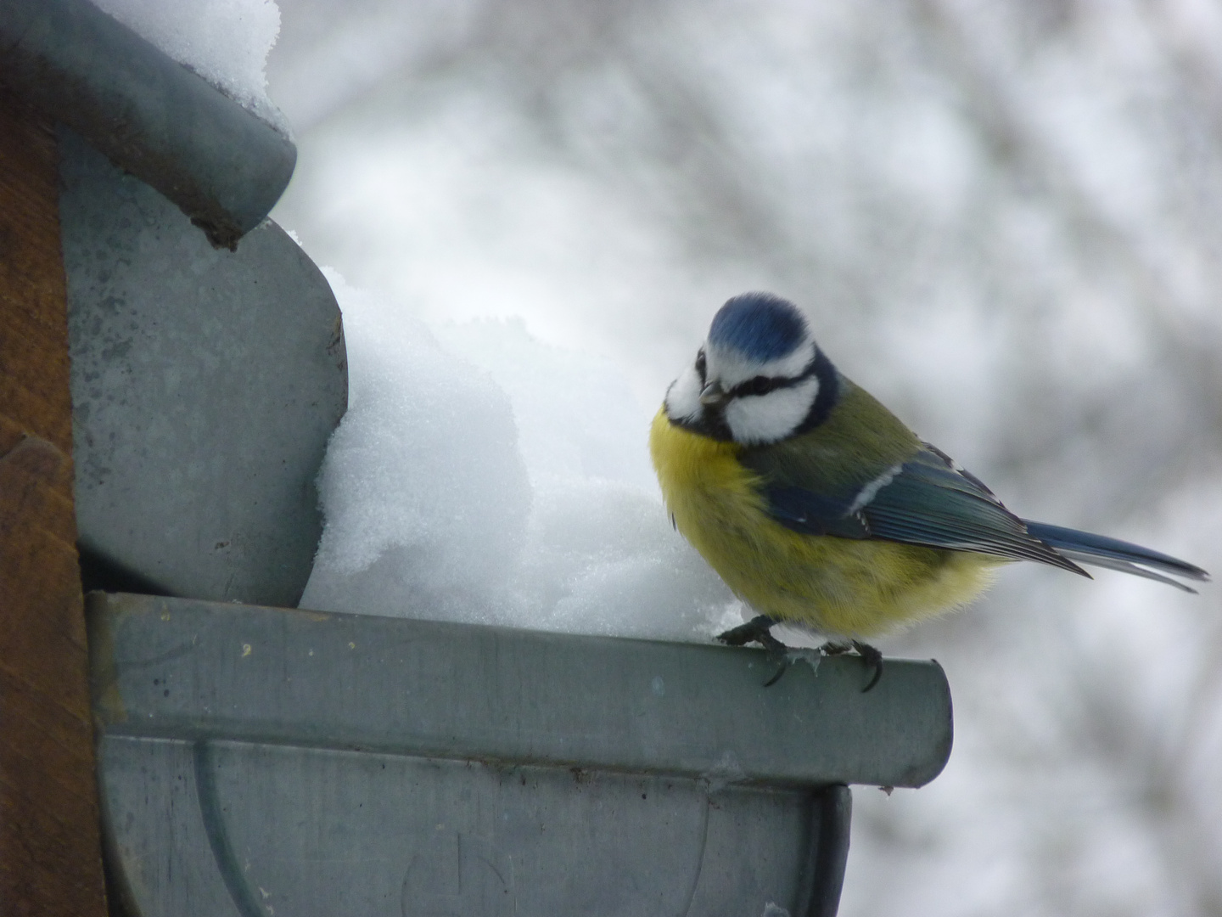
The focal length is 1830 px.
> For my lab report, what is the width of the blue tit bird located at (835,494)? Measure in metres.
0.050 metres wide.
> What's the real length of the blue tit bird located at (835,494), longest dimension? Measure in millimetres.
around 105 millimetres
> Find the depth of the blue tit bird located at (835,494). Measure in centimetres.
Somewhere near 34.3 centimetres.
